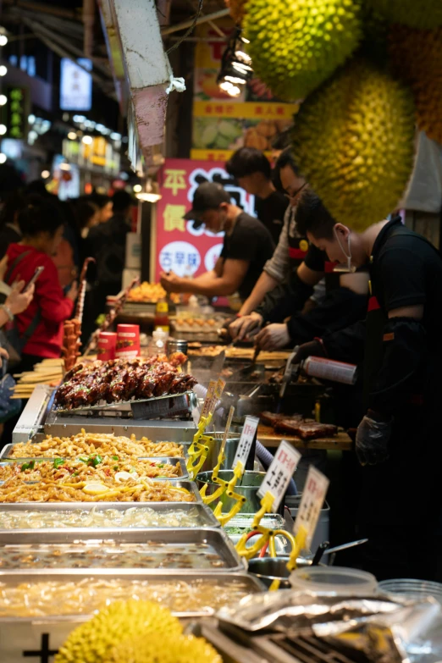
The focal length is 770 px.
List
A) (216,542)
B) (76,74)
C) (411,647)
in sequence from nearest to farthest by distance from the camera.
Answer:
(411,647) → (216,542) → (76,74)

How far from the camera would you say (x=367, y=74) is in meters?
1.56

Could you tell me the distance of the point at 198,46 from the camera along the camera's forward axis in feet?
34.3

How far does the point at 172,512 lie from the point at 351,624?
1.51 m

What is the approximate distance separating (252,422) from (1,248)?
6202 mm

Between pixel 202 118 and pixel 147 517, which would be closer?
pixel 147 517

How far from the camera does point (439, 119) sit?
1.59 metres

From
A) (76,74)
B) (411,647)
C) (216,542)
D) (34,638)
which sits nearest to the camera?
(411,647)

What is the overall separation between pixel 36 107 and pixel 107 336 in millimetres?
29082

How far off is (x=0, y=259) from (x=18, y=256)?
1.32 m

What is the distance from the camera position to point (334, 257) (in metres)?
4.54

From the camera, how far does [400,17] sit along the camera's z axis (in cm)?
151

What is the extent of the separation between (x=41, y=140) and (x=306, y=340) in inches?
1339

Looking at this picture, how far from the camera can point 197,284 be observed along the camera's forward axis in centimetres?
827

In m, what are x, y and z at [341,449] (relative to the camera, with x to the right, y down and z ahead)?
(0.72, 0.70, 4.61)

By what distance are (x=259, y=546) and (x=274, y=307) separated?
4270 millimetres

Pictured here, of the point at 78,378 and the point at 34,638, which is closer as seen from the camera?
the point at 34,638

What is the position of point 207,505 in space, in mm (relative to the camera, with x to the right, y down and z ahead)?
(-51, 672, 2998)

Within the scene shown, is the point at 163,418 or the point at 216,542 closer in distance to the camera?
the point at 216,542

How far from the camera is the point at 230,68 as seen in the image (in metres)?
7.20

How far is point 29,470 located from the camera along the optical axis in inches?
135

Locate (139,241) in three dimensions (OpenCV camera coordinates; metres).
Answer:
(-1.27, -1.40, 12.08)

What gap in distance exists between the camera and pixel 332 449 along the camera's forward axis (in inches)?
182
